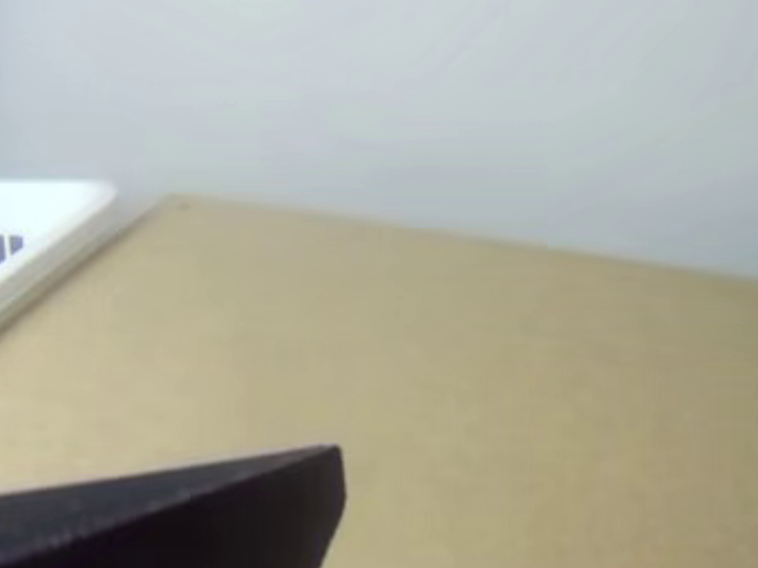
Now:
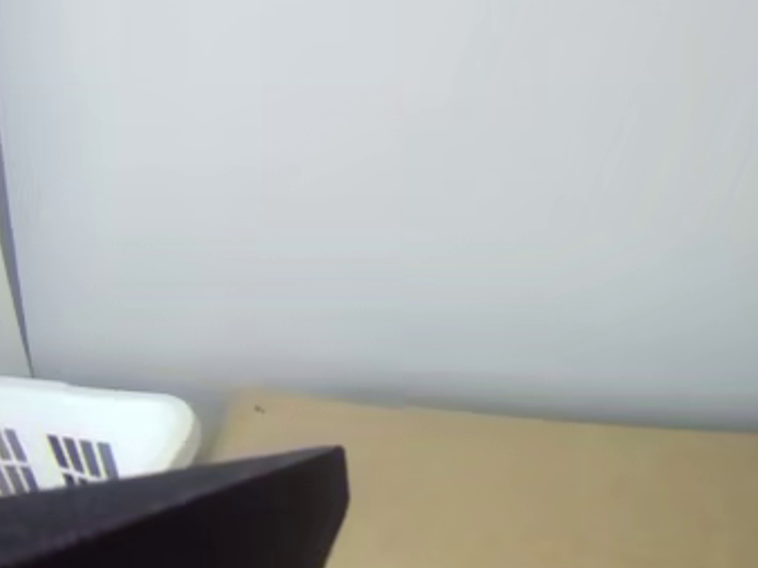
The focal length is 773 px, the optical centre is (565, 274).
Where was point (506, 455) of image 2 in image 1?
[446, 254]
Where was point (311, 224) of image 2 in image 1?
[263, 46]
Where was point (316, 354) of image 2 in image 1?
[249, 190]
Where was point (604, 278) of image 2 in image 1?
[558, 116]
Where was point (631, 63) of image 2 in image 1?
out of view
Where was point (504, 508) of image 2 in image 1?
[441, 291]
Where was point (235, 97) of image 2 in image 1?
out of view
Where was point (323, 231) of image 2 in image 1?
[273, 53]
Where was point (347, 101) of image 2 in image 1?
out of view
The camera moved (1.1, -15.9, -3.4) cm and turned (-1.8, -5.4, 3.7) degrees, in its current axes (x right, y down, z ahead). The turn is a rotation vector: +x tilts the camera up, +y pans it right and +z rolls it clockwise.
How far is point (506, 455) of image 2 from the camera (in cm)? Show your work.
Same point in image 1: (446, 254)
Lens distortion: small
With the camera's turn undone = (446, 254) rotated by (1.8, 5.4, -3.7) degrees = (518, 235)
Parallax in y = 235 − 455 = -220 px
Pixels from centre = 235 − 274 = -39 px
Depth = (focal length × move down − pixels from centre × move ahead) ÷ parallax = (773 × (-15.9) − (-39) × (-3.4)) ÷ (-220) = (-12290.7 − 132.6) ÷ (-220) = -12423.3 ÷ (-220) = 56.5 cm
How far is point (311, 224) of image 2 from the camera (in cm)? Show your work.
Same point in image 1: (263, 46)
Lens distortion: too large to triangulate
Estimated depth ≈ 66.9 cm
